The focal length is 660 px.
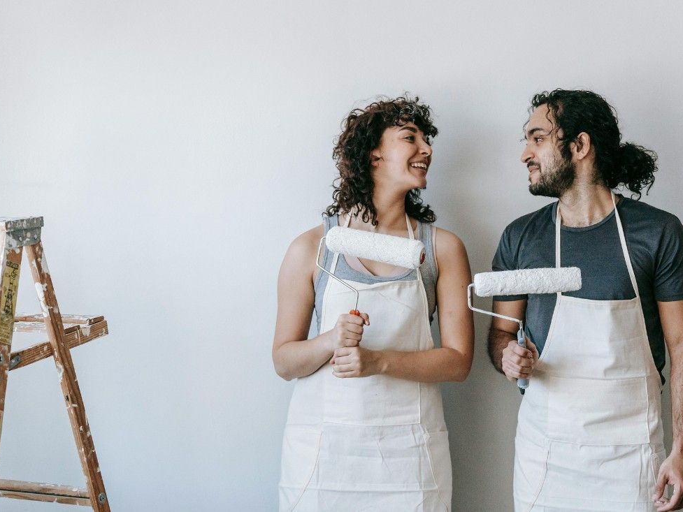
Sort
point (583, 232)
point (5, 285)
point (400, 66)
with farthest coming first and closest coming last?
1. point (400, 66)
2. point (583, 232)
3. point (5, 285)

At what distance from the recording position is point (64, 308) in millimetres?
2078

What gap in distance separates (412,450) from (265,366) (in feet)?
1.94

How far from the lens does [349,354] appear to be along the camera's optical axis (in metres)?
1.51

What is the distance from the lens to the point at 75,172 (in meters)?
2.06

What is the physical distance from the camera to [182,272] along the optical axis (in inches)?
80.5

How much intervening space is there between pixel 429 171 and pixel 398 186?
0.30 m

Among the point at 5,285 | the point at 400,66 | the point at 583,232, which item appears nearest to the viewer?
the point at 5,285

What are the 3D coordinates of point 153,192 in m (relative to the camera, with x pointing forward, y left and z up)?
(2.04, 0.58, 0.20)

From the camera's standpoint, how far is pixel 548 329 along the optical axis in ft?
5.24

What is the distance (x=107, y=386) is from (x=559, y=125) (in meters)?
1.54

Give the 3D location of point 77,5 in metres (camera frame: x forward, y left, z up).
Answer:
(2.04, 0.82, 0.78)

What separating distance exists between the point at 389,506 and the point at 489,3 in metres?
1.41

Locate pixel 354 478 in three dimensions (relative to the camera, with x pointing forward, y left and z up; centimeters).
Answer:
(162, -3, -55)

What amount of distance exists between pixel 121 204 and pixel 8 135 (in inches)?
16.9

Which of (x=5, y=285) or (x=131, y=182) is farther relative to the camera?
(x=131, y=182)

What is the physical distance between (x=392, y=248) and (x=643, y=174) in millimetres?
737

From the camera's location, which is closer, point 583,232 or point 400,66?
point 583,232

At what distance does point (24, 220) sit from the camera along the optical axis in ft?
4.65

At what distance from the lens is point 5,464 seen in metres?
2.13

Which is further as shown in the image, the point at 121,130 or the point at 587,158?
the point at 121,130

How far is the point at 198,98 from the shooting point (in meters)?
2.01

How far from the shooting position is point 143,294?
2.06 metres
